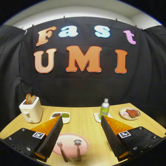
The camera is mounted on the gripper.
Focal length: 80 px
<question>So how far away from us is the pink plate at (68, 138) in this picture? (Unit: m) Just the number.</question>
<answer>0.287</answer>
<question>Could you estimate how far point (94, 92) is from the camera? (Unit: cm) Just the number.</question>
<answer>76.6</answer>
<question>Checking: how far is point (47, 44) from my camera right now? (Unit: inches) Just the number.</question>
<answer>26.1</answer>
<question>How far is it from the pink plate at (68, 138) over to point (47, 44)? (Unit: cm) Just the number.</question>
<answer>95.7</answer>
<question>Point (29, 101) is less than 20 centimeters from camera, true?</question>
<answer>No</answer>
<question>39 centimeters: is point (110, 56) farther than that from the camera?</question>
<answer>Yes</answer>
